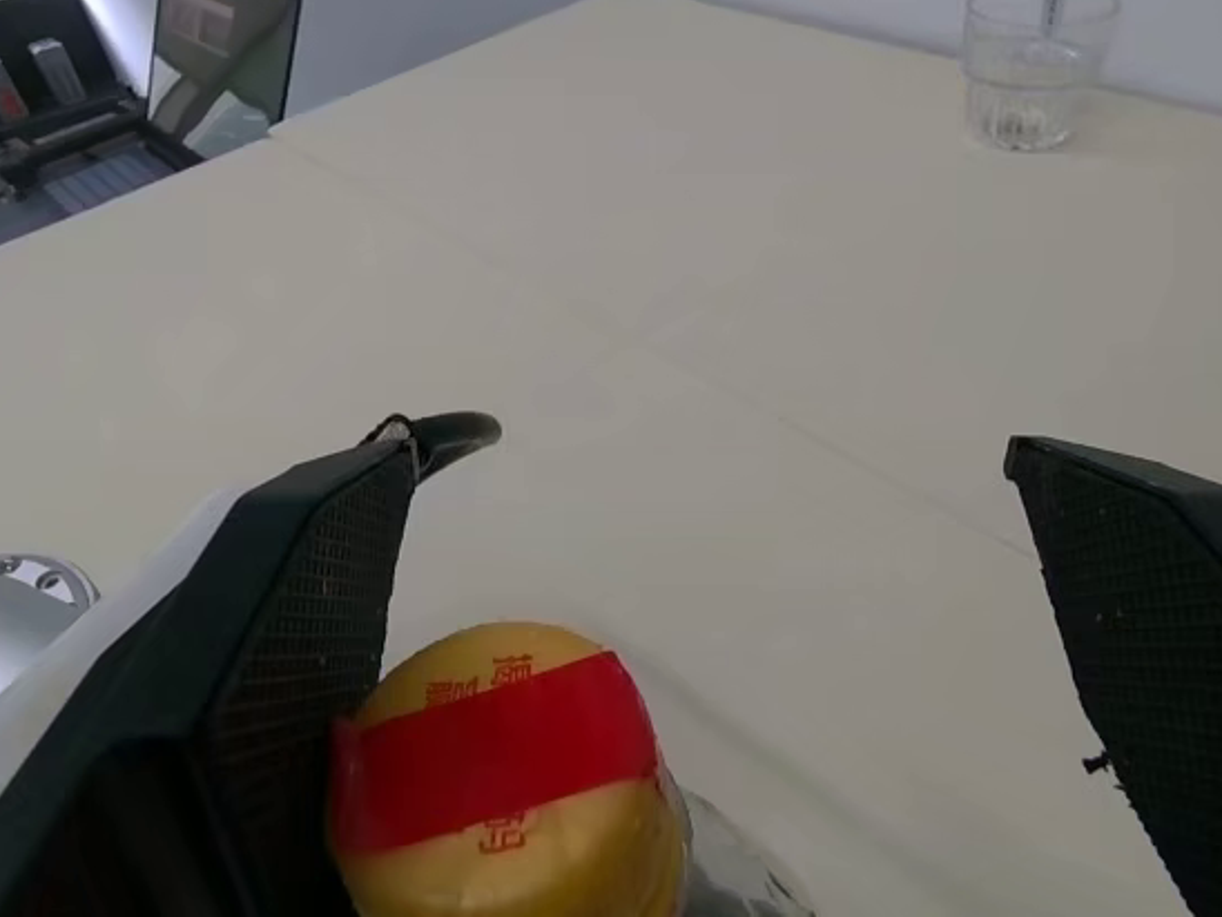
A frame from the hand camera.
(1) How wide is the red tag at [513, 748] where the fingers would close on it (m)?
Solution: 0.010 metres
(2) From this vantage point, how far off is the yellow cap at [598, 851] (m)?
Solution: 0.069 metres
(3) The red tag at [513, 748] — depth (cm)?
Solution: 7.5 centimetres
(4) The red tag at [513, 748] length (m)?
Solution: 0.028 metres
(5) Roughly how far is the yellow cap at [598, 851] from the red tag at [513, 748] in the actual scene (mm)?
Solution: 11 millimetres
